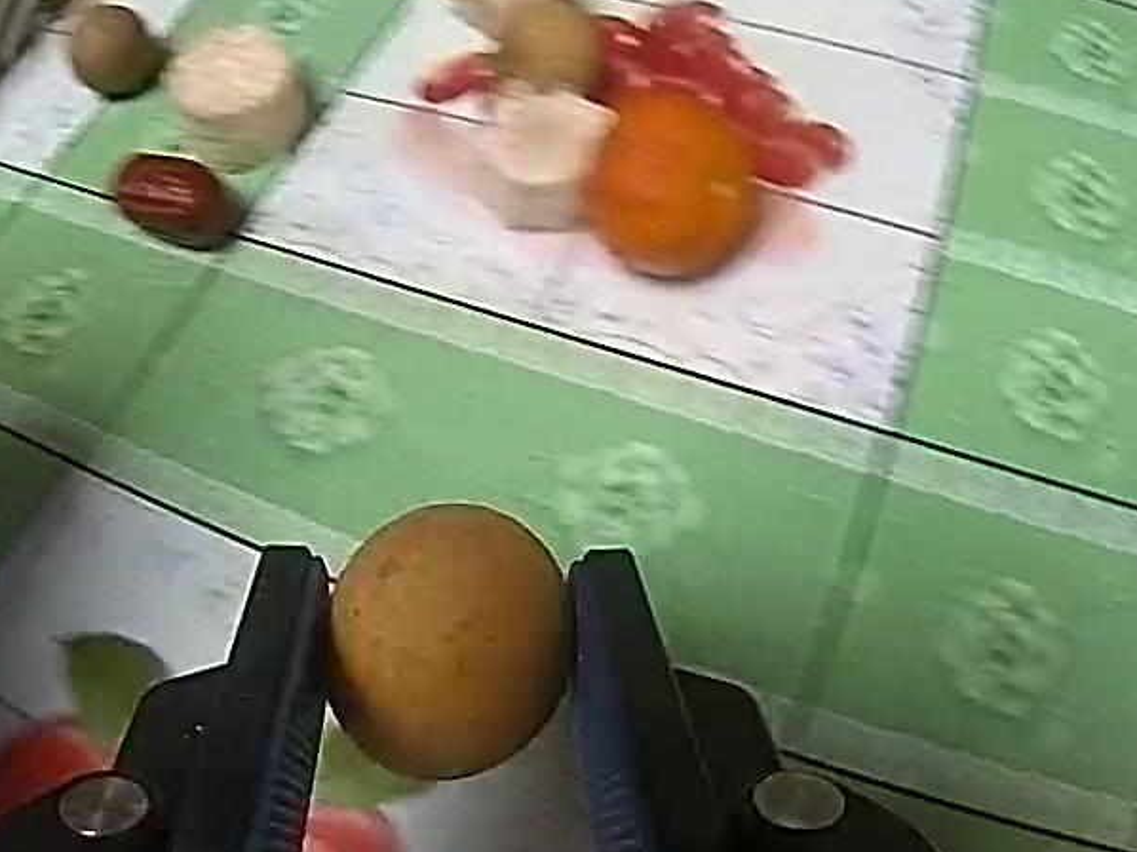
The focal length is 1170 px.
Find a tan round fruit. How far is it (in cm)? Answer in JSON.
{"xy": [447, 639], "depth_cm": 10.3}
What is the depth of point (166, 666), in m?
0.181
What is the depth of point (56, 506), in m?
0.204
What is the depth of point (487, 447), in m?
0.201
